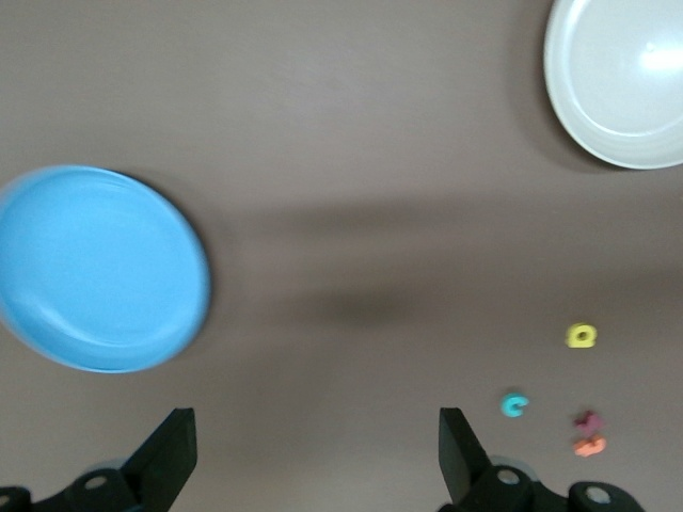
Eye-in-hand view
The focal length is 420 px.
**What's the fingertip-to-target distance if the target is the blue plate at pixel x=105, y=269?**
32.2 cm

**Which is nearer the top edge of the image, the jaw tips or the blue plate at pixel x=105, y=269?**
the blue plate at pixel x=105, y=269

